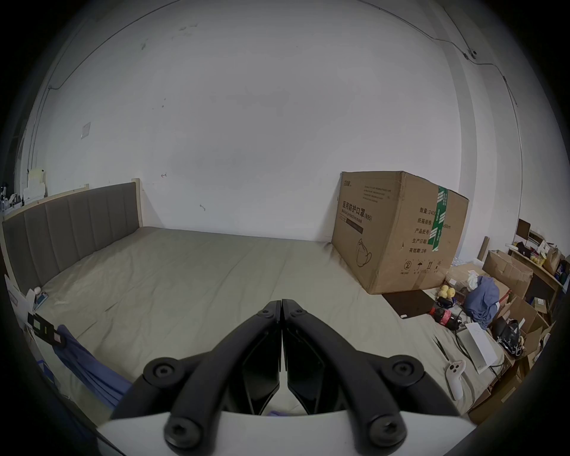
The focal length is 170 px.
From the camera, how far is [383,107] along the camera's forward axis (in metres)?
0.90

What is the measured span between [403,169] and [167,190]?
1.77 m

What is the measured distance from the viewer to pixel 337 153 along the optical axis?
1.01 metres

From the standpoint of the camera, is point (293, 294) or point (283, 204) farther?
point (283, 204)

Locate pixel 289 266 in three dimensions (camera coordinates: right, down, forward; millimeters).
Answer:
(23, 176, 777)

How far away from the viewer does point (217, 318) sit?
420 mm

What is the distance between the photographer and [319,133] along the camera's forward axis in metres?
0.97

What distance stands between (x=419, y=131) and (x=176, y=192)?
1962 mm

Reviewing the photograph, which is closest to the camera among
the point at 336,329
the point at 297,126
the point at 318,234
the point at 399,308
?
the point at 336,329

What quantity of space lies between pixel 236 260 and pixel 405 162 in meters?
1.38

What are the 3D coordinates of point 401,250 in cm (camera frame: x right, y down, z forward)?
(45.2, 8.6, 55.2)

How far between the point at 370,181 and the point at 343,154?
422mm

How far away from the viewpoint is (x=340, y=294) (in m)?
0.60

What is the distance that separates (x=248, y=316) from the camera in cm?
45.3

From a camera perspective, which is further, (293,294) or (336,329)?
(293,294)

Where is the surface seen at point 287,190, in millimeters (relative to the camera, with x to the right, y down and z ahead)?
(14, -245, 1068)

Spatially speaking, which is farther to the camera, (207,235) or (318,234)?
(318,234)

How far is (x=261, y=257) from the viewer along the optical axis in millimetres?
828

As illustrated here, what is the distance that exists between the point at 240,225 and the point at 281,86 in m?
0.98

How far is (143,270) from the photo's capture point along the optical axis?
54.8 cm

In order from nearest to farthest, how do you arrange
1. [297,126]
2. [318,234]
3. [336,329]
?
[336,329], [297,126], [318,234]

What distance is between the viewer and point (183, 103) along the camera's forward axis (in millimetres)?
827

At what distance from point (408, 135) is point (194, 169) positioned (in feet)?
5.28
